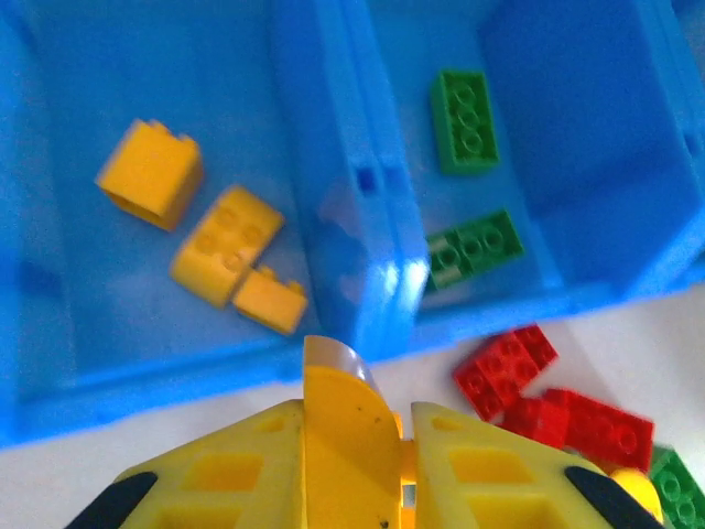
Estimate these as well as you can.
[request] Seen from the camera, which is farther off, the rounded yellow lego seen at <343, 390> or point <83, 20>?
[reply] Point <83, 20>.
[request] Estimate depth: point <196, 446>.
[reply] 7.2 cm.
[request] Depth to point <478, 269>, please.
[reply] 25.2 cm.
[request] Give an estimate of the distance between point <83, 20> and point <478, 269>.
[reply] 26.5 cm.
